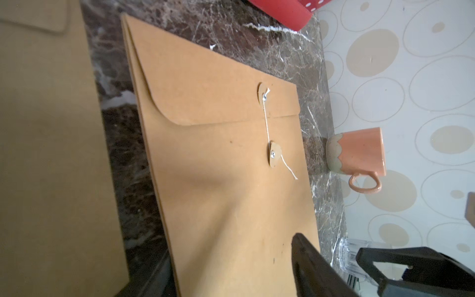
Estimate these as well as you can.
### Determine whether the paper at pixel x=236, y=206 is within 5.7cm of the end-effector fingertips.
yes

